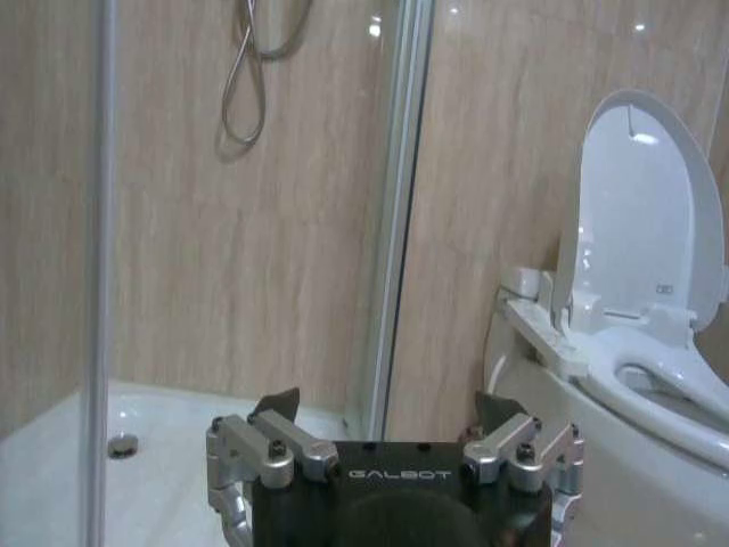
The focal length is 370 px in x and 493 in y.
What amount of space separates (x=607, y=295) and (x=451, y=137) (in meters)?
0.56

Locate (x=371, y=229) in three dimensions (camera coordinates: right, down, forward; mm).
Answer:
(-5, -103, 1110)

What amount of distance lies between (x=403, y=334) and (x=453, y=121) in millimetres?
530

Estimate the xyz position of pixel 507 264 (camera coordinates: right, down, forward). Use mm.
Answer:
(442, -27, 1234)

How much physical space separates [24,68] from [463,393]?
1295mm

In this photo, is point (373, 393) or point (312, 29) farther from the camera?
point (312, 29)

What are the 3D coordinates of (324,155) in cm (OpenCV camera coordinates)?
(-15.0, -27.3, 113.2)

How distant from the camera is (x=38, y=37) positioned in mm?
816

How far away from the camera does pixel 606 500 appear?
74.6cm

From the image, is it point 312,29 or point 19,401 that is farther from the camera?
point 312,29

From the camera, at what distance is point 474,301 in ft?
4.03

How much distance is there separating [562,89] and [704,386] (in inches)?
29.68

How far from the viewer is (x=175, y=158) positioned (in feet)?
3.54

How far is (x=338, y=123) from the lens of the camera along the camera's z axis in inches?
44.52

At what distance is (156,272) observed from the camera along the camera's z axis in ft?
3.59

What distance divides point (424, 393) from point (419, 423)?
0.251ft

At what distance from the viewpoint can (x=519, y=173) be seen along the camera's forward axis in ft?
4.00

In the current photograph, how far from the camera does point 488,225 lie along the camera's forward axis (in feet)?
3.99

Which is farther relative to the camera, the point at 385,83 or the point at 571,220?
the point at 385,83

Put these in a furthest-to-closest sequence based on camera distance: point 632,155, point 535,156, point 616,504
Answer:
point 535,156 → point 632,155 → point 616,504

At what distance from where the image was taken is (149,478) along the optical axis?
0.88 m

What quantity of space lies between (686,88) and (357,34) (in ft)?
3.67

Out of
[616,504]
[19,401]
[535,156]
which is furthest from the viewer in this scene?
[535,156]
